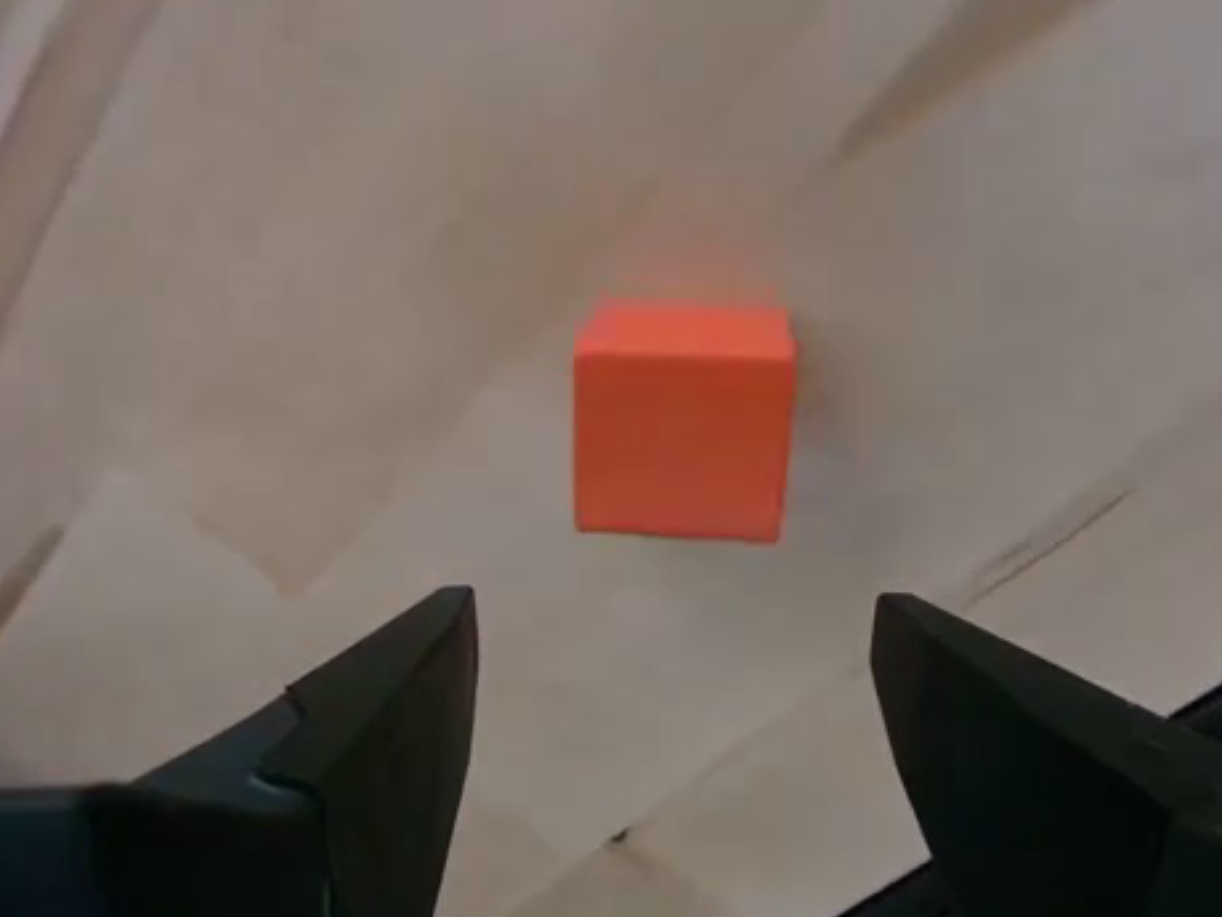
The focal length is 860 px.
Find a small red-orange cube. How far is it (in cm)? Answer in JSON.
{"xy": [684, 368], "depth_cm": 11.4}
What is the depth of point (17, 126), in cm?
14.0
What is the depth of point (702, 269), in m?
0.140
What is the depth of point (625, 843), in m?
0.197
